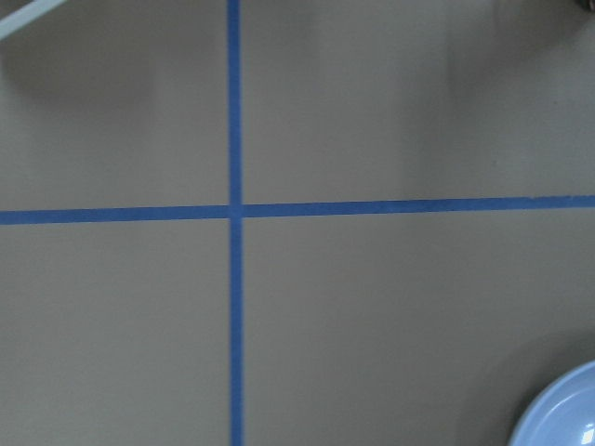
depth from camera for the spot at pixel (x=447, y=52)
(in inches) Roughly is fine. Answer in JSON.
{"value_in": 13}
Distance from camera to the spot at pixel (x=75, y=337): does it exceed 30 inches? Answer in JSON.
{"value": false}
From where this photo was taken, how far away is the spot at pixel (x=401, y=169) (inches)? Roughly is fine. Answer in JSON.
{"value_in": 13}
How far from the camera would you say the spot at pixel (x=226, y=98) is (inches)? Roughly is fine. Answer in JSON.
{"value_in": 13}
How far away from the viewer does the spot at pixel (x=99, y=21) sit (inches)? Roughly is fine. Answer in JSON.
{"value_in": 13}
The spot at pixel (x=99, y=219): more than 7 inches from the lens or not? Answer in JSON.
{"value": true}
